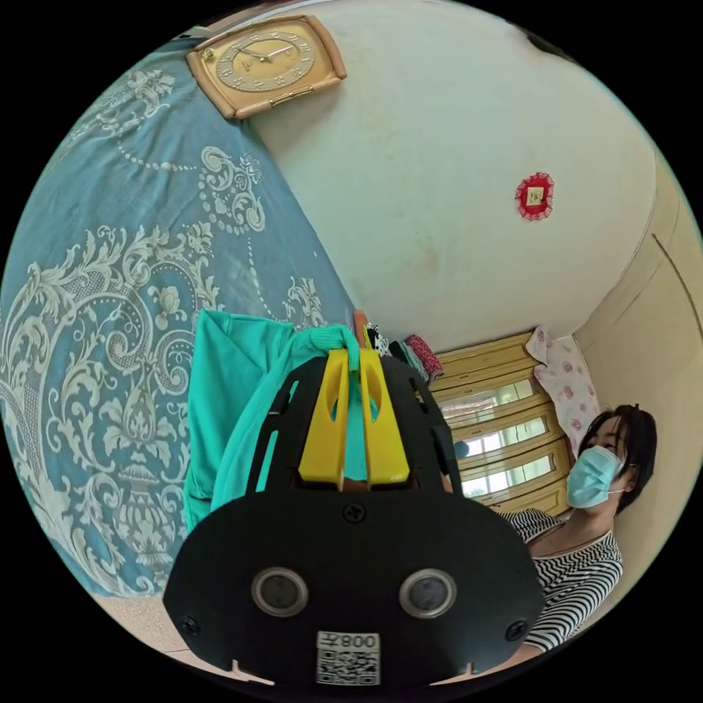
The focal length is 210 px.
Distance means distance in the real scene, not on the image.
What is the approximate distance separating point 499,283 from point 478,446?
1433mm

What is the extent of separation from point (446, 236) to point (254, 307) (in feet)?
3.237

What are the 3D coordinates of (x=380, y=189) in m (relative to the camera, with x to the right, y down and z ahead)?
(0.105, -0.682, 0.671)

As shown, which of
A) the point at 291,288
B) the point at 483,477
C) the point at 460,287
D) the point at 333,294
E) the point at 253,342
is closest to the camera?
the point at 253,342

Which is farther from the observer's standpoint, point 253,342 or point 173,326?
point 253,342

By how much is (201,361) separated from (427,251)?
1107 mm

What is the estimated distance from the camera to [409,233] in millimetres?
872

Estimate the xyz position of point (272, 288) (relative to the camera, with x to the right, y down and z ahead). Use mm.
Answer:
(-200, -166, 458)

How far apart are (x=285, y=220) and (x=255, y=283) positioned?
323 mm

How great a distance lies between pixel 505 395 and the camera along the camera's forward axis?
1674mm

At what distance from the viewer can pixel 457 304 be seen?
1.397 m

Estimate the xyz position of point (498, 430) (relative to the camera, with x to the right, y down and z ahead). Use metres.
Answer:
(1.358, 0.694, 1.585)

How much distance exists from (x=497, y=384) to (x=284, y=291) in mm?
2049

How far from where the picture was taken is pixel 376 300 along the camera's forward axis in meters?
1.314

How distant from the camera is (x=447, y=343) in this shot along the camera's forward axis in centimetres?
196.0

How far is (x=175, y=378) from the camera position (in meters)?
0.198

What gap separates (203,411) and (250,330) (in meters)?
0.165

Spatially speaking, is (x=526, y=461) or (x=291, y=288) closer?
(x=291, y=288)

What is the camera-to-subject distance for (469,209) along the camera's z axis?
0.738m

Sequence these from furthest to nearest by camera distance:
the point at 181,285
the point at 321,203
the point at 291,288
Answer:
1. the point at 321,203
2. the point at 291,288
3. the point at 181,285

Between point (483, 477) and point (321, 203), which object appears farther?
point (483, 477)

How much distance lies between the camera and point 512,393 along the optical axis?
5.409 ft

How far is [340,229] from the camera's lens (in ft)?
2.732
